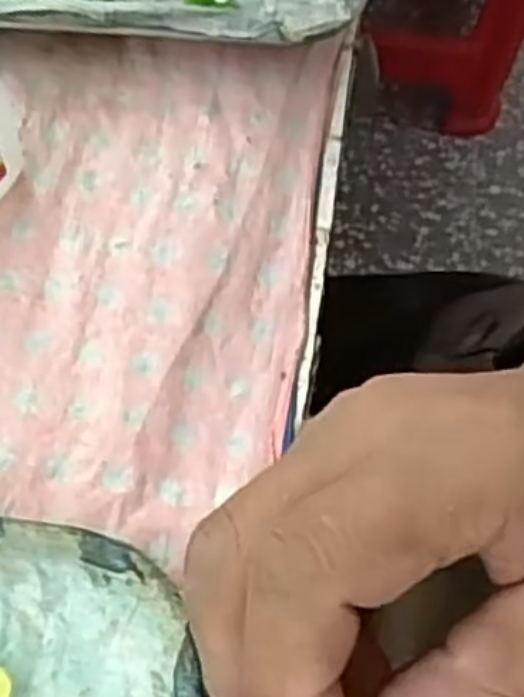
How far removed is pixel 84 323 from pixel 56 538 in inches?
3.37

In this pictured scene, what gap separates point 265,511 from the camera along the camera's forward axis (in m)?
0.200

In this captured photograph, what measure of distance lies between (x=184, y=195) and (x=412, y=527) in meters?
0.196

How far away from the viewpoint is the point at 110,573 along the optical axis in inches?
10.31

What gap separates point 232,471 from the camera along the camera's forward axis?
31.0 centimetres

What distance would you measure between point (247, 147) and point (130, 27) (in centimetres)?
6.4

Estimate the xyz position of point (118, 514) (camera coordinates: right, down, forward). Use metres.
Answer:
(-0.046, 0.053, 0.289)

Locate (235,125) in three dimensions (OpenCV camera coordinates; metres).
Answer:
(-0.011, -0.087, 0.364)

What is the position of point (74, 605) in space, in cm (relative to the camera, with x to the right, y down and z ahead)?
(-5.6, 7.6, 26.7)

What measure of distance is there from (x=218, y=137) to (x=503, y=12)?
0.919 metres

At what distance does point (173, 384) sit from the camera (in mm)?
315

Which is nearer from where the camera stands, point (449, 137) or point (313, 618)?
point (313, 618)

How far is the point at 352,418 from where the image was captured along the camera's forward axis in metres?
0.216

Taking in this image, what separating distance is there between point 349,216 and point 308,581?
1066 mm

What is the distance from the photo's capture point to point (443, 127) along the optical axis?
128.7 cm

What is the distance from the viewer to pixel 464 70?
121.8cm

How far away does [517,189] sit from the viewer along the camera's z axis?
127.0 cm

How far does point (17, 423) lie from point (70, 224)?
81 millimetres

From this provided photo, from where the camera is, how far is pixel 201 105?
367 mm
